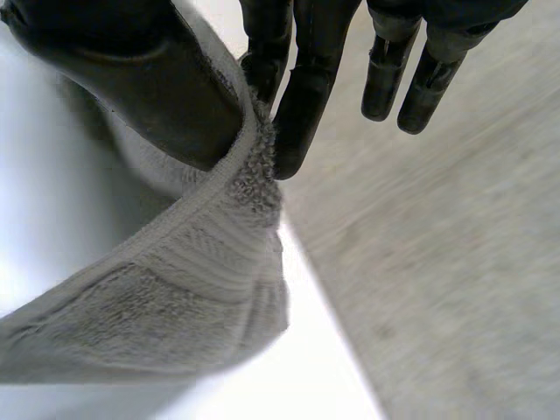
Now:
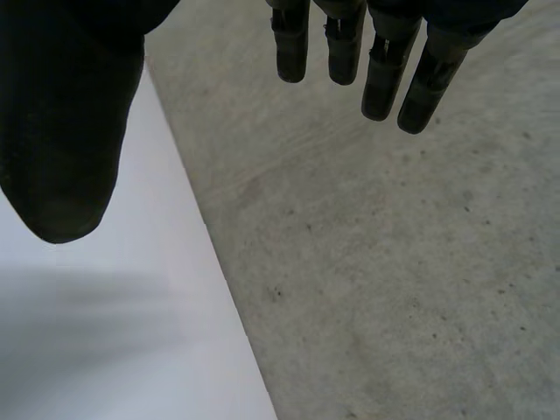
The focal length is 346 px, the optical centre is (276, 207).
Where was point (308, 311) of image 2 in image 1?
[418, 346]
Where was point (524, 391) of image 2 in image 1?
out of view
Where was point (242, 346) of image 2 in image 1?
[359, 380]
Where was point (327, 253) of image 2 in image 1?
[430, 289]
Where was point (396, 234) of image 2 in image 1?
[499, 268]
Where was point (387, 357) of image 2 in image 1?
[507, 391]
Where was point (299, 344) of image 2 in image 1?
[413, 378]
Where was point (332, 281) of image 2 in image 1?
[439, 316]
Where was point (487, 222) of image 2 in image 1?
out of view
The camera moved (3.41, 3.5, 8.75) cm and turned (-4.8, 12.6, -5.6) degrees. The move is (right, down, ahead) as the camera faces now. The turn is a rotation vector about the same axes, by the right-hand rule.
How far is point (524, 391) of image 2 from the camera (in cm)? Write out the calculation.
Match in image 1: out of view, so can't triangulate
Depth ≈ 43.8 cm
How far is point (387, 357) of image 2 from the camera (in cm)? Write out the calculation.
Match in image 1: (507, 391)
Lens distortion: small
With the camera's turn undone = (507, 391) rotated by (4.8, -12.6, 5.6) degrees = (389, 354)
Disparity in y = 354 − 357 = -3 px, too small to triangulate
Depth ≈ 49.5 cm
